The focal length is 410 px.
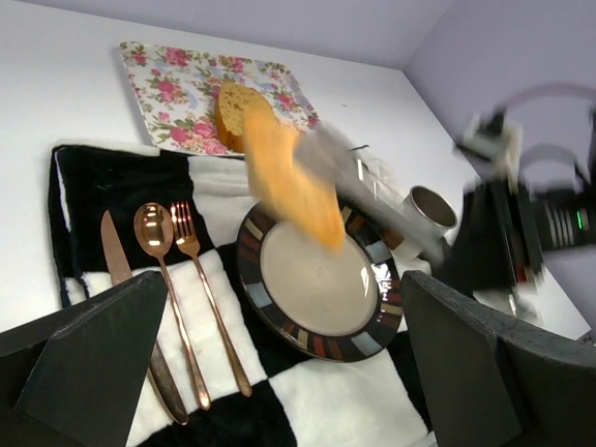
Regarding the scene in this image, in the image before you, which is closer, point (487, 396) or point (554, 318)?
point (487, 396)

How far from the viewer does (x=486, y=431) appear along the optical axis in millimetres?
81

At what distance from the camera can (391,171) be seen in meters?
0.694

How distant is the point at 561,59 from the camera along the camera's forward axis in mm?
750

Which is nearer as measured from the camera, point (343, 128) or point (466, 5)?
point (343, 128)

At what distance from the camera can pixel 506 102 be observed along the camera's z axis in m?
0.835

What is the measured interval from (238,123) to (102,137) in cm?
17.5

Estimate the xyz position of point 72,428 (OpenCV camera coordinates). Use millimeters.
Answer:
(-49, 45, 87)

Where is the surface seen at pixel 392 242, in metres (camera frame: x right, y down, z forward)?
(0.132, 0.027, 0.565)

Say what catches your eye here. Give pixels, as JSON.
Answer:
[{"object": "metal cup", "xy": [430, 209]}]

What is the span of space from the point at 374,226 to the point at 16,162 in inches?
16.85

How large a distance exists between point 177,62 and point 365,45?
0.460 m

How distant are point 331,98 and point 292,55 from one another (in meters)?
0.124

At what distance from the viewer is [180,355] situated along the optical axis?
359 mm

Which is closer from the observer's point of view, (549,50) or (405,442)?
(405,442)

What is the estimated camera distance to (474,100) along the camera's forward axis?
2.910ft

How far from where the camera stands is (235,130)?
54.9cm

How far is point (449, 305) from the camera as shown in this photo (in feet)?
0.339
